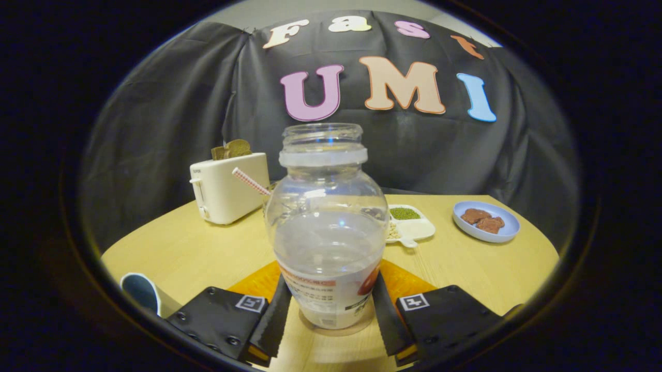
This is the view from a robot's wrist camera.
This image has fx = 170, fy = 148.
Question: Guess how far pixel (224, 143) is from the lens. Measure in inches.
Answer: 29.8

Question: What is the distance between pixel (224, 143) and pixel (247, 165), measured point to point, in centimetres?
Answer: 57.2

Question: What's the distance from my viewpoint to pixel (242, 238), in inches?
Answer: 11.3

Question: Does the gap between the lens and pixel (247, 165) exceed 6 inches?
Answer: yes

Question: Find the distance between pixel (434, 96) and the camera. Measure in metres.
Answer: 0.489

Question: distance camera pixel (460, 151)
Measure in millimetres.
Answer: 527

